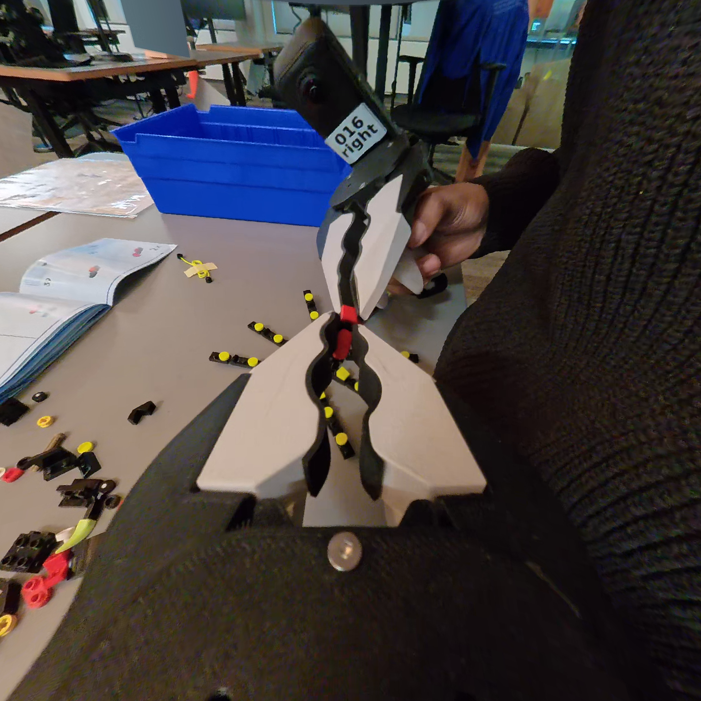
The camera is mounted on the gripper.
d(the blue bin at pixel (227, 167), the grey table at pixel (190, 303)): 200 millimetres
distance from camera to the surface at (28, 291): 301 millimetres
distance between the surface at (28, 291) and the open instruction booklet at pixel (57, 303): 65 millimetres
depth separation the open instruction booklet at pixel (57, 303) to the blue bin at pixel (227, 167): 103 millimetres
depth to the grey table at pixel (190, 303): 305 millimetres
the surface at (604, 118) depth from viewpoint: 111 millimetres
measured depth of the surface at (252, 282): 334 millimetres
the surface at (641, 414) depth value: 101 millimetres
